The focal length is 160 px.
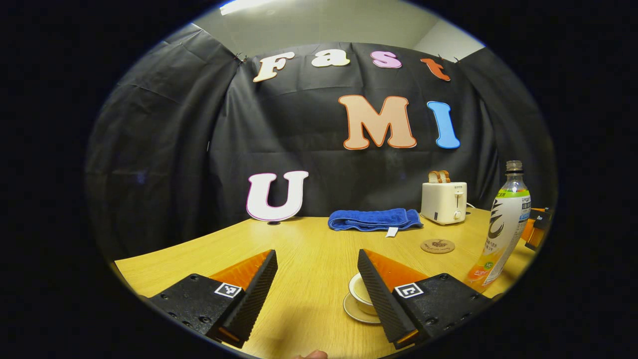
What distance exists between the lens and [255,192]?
74.9 cm

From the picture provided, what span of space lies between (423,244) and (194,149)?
1018 mm

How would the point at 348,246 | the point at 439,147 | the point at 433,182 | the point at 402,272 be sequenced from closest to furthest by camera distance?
1. the point at 402,272
2. the point at 348,246
3. the point at 433,182
4. the point at 439,147

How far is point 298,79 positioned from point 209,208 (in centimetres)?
97.6

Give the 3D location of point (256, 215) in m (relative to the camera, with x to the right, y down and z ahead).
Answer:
(-0.281, 0.168, 0.664)

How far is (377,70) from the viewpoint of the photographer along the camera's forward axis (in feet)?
2.200

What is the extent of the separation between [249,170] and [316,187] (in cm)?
37.9

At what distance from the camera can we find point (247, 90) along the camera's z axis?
81.8 cm

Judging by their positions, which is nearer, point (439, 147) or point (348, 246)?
point (348, 246)

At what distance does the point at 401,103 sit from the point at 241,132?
35.63 inches

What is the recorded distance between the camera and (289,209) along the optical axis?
68.6 centimetres

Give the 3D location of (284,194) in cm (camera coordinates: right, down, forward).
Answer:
(-18.0, 7.2, 82.0)

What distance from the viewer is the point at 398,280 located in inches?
3.10

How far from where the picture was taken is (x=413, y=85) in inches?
25.23

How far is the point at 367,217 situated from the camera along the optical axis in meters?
0.578

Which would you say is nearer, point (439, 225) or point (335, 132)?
point (439, 225)

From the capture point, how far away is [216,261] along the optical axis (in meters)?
0.240

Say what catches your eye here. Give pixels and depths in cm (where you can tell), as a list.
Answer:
- cream toaster (444, 201): 43.9 cm
- folded blue towel (373, 219): 54.9 cm
- pale teacup (360, 292)
- coaster (437, 246): 29.0 cm
- capless water bottle (503, 224)
